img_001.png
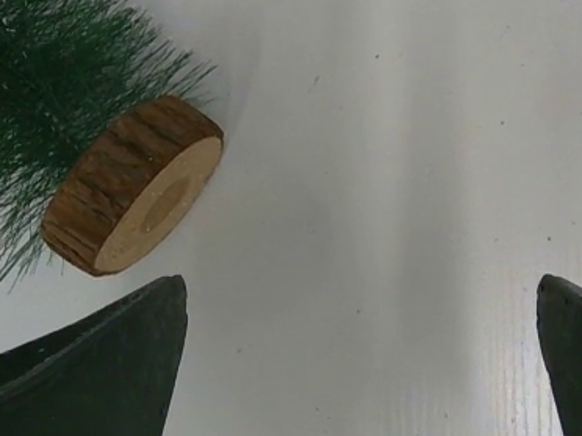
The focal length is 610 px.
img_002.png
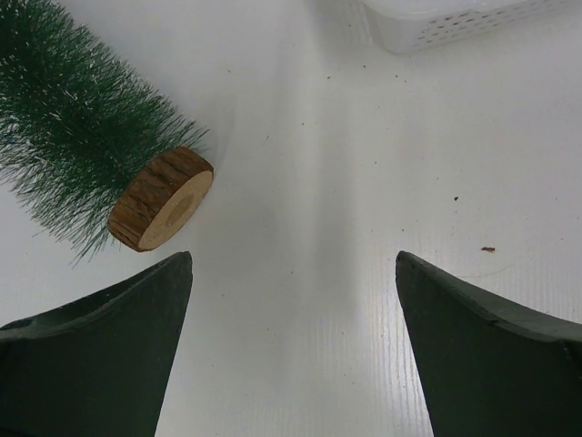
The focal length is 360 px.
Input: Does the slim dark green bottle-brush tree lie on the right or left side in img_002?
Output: left
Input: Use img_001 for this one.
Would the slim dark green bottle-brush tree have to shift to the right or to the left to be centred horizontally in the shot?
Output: right
